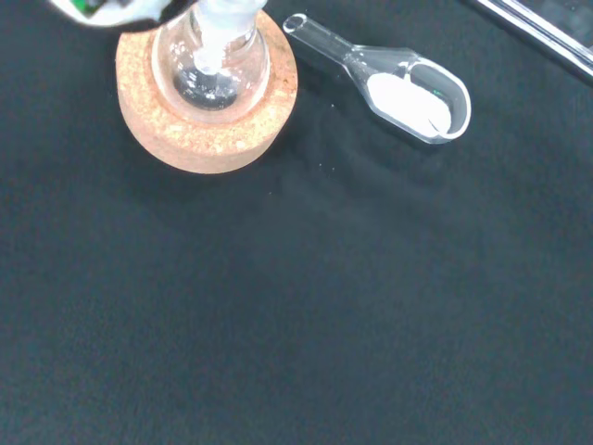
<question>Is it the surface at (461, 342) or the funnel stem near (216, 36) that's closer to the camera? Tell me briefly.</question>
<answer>The funnel stem near (216, 36) is closer to the camera.</answer>
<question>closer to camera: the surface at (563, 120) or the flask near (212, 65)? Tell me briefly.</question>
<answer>It looks like the flask near (212, 65) is nearer.</answer>
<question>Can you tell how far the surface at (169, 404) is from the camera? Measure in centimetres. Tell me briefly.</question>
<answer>Close to 24.2 centimeters.</answer>
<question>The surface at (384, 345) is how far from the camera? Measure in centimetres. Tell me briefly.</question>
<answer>I'd say 27.5 centimeters.</answer>
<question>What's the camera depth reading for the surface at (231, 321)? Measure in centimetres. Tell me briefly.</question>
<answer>25.7 centimeters.</answer>
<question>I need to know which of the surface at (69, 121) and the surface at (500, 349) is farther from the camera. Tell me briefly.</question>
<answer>The surface at (500, 349) is the more distant one.</answer>
